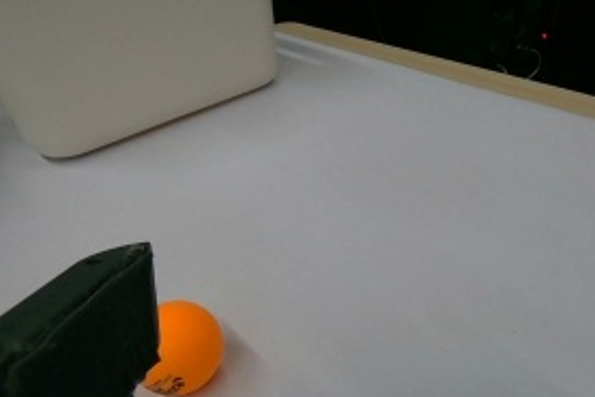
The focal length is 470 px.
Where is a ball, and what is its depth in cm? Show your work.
Location: (185, 346)
Edges: (177, 395), (197, 302)
Apparent span = √((197 − 177)² + (395 − 302)²) = 95 px
Physical span ≈ 3.8 cm
Depth = focal length × physical span / apparent span = 470 × 3.8 / 95 = 18.8 cm
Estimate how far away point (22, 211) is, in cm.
33.0
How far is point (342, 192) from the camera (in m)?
0.32
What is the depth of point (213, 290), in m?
0.25
